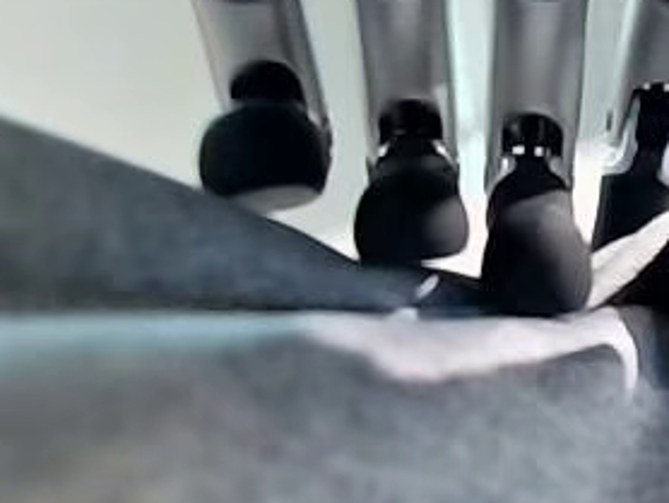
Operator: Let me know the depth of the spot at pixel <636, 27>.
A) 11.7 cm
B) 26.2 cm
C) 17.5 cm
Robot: A
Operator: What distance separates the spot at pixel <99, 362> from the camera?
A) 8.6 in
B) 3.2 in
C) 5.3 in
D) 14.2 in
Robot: B
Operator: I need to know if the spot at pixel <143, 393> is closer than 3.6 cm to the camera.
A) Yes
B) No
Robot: B
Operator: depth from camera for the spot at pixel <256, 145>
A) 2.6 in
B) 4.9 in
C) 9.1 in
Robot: B
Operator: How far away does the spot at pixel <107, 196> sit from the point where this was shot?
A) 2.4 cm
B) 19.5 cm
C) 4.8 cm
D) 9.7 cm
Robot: D
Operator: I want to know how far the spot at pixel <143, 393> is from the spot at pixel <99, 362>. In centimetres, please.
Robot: 0.6 cm
